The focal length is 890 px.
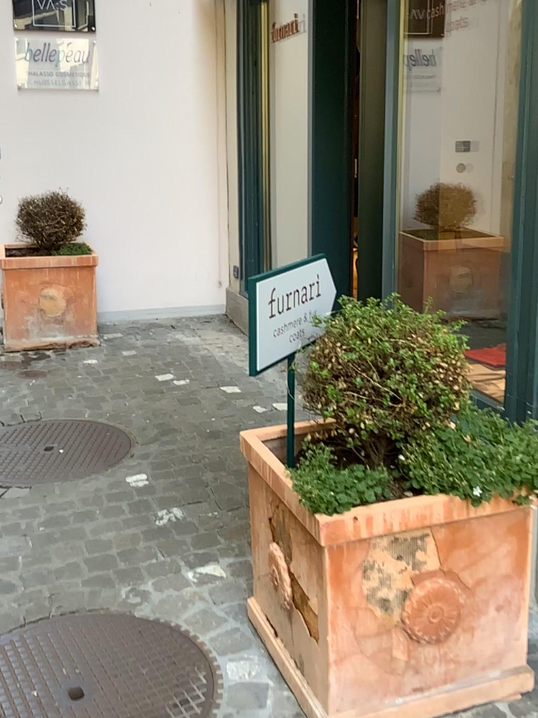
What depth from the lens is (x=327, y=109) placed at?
4.41m

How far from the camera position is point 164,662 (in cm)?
238

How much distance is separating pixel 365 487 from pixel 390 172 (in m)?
1.92

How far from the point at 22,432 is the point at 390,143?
2.00 m

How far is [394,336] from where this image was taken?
2087 mm

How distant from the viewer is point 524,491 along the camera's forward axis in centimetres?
205

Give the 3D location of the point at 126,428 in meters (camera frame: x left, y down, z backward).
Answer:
(0.63, 0.31, -3.97)

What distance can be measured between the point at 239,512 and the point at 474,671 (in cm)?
115

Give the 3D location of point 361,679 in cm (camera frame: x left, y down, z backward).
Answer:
(-21, 73, -207)

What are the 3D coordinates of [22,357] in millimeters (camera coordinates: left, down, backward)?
(1373, -10, -4943)

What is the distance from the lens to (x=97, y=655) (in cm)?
242

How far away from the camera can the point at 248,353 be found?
2072 mm

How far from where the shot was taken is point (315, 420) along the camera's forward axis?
7.14 feet

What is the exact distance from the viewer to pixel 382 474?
6.70 ft

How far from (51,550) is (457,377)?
1524 millimetres

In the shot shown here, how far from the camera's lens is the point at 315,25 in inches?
173
